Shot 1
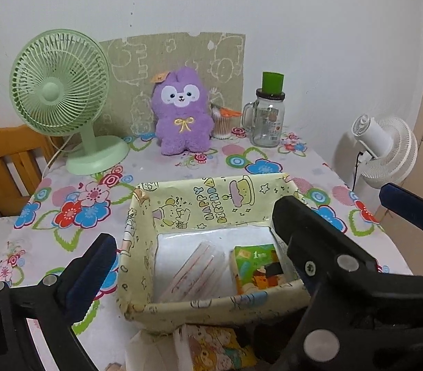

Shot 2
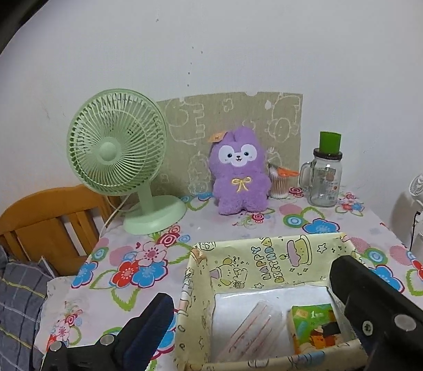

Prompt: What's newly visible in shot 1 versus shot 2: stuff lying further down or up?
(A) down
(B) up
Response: A

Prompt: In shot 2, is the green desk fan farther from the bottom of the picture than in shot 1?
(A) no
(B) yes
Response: A

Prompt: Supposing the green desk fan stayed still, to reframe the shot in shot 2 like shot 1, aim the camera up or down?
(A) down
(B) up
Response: A

